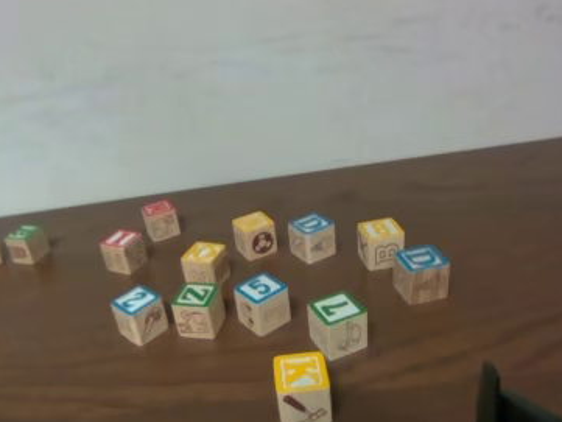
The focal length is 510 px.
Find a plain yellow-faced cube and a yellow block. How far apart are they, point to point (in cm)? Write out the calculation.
Plain yellow-faced cube: at (254, 231), depth ≈ 45.3 cm
Yellow block: at (299, 369), depth ≈ 29.7 cm
Offset across the image ≈ 9.2 cm
Depth offset = 45.3 - 29.7 = 15.6 cm
Distance = sqrt(offset across the image^2 + depth offset^2) = sqrt(9.2^2 + 15.6^2) = 18.1 cm
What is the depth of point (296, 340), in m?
0.36
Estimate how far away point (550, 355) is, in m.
0.31
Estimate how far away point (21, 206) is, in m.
0.65
